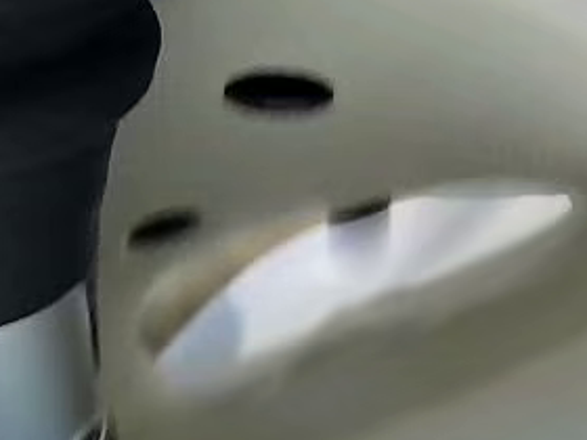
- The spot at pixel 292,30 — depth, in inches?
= 3.3
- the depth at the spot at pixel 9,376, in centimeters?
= 8.4
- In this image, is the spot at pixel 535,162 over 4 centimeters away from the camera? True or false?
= true
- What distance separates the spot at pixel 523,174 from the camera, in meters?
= 0.110
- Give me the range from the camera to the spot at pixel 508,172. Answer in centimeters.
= 11.0
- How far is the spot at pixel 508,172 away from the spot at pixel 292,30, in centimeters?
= 4.8
